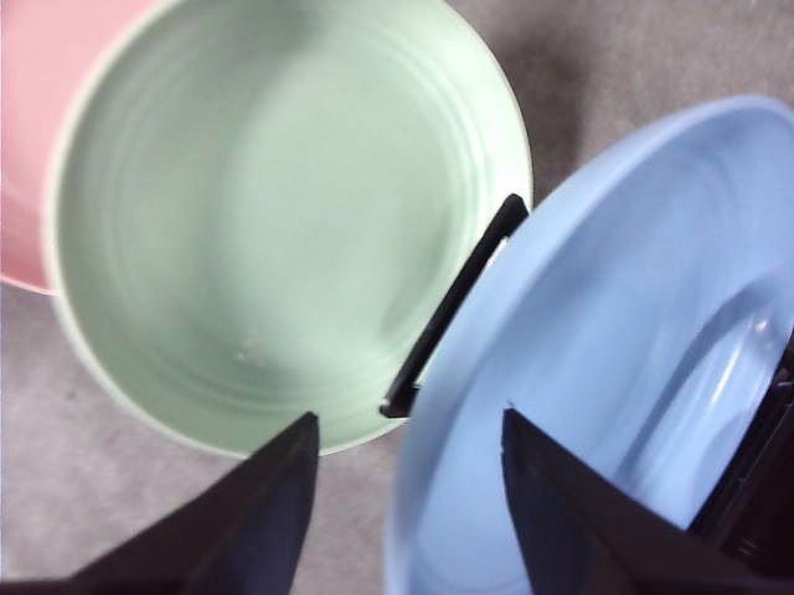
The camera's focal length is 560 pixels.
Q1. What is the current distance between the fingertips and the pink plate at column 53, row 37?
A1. The pink plate at column 53, row 37 sits 11.4 inches from the gripper's fingertips.

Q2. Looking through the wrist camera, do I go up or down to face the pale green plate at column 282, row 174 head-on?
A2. In the wrist camera frame, the gripper points at the pale green plate at column 282, row 174 by going up.

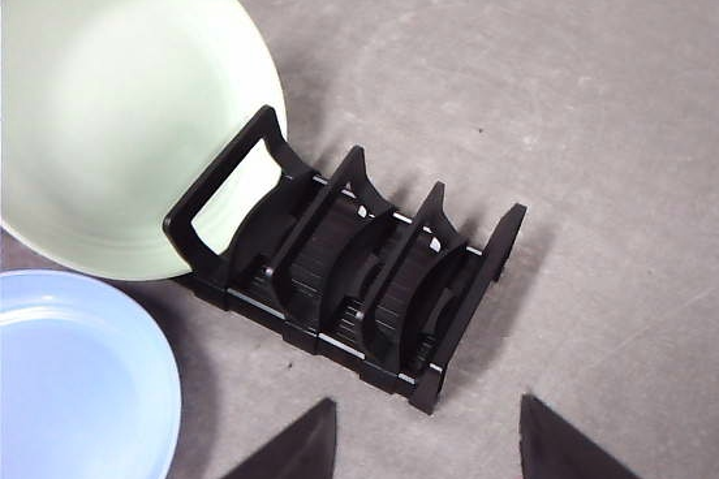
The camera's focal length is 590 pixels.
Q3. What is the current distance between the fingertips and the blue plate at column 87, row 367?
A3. The blue plate sits 12.2 inches from the gripper's fingertips.

